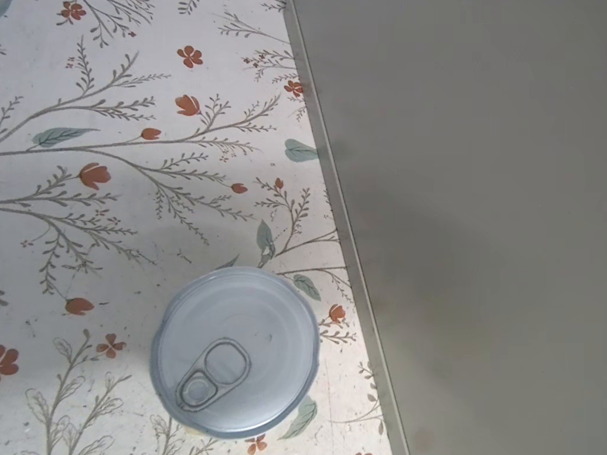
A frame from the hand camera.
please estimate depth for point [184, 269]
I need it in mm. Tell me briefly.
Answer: Point [184, 269] sits about 264 mm away.
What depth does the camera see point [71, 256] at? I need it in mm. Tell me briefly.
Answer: It's roughly 255 mm from the lens.
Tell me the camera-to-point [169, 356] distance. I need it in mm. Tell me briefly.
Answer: Maybe 188 mm.
